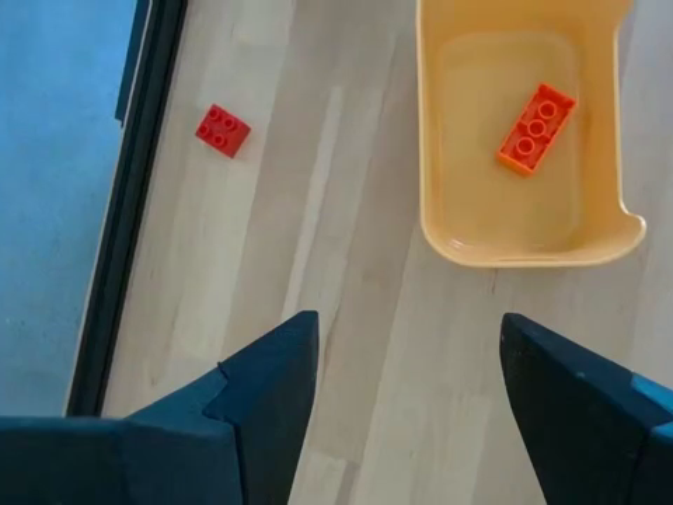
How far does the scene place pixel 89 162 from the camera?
4.582 ft

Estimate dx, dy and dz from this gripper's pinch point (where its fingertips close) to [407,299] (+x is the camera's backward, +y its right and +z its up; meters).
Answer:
(-0.270, 0.042, -0.019)

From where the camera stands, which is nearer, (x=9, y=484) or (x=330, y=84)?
(x=9, y=484)

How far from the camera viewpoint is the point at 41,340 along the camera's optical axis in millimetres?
1393

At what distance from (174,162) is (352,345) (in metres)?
0.230

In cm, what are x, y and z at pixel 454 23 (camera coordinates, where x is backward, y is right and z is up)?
(-34.7, 9.3, 17.8)

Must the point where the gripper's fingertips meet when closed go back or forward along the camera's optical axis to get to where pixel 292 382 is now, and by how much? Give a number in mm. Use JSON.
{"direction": "back", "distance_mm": 23}

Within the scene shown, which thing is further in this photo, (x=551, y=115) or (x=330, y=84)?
(x=330, y=84)

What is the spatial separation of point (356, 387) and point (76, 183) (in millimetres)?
1325

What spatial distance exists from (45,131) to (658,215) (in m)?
1.608

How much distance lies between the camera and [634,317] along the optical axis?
13.55 inches

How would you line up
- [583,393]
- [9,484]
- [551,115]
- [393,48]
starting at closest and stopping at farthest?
[9,484] < [583,393] < [551,115] < [393,48]

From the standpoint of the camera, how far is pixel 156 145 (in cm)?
42.4

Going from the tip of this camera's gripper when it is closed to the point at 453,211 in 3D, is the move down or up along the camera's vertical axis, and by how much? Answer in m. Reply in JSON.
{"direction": "up", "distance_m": 0.055}

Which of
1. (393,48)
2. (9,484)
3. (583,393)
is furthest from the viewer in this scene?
(393,48)

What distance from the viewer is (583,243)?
1.108 ft

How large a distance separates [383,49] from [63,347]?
1.369m

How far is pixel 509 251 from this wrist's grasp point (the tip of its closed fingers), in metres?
0.278

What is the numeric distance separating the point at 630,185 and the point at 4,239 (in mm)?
1650

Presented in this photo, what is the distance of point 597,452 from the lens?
0.212 ft

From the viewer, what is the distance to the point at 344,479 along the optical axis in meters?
0.383

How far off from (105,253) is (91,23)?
133.7 centimetres

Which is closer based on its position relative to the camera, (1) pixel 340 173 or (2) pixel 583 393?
(2) pixel 583 393

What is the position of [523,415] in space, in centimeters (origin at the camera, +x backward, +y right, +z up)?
(-9.0, 3.8, -3.3)

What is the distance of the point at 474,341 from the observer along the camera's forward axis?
0.367m

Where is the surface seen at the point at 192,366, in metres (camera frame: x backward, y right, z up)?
(-0.411, -0.127, -0.102)

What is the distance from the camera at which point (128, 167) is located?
416 millimetres
